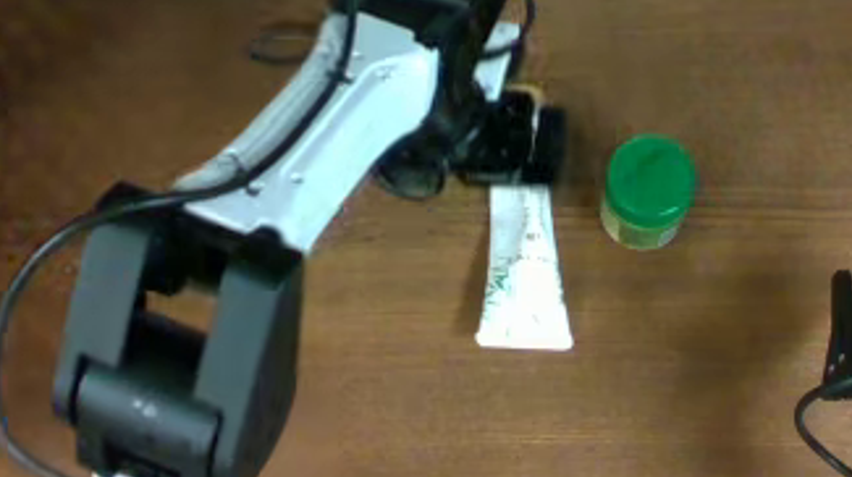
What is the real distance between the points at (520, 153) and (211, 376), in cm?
34.9
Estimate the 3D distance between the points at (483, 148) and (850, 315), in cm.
26.0
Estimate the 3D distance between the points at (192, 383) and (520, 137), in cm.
35.0
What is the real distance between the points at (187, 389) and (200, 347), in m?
0.023
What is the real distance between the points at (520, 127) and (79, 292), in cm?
37.2
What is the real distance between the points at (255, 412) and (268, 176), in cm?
10.4
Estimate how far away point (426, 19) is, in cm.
64.1
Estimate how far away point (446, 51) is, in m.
0.660
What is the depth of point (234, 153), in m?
0.547
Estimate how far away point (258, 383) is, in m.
0.502
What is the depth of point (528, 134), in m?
0.816
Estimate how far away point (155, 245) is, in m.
0.536
